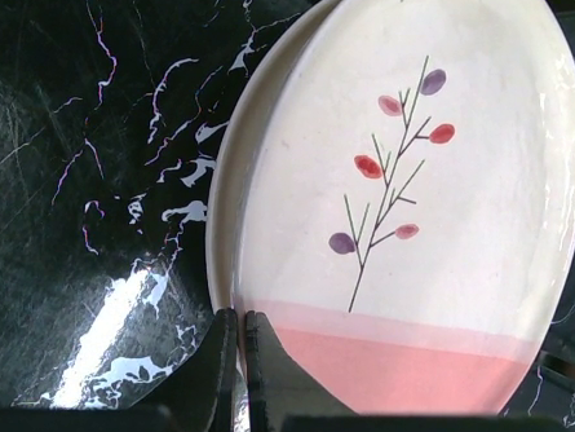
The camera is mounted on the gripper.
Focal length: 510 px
Q: Range to the spot at pixel (512, 361)?
A: 26.0 cm
Q: What's farther from the viewpoint: the spot at pixel (322, 61) or the spot at pixel (500, 272)?
A: The spot at pixel (500, 272)
Q: Determine whether the spot at pixel (238, 186) is positioned farther from the camera than the spot at pixel (443, 151). (Y/N)
A: N
Q: The spot at pixel (346, 233) is how far from the camera?
A: 19.9 cm
Q: What's the camera depth reading for the spot at pixel (339, 184)?
A: 19.4 cm
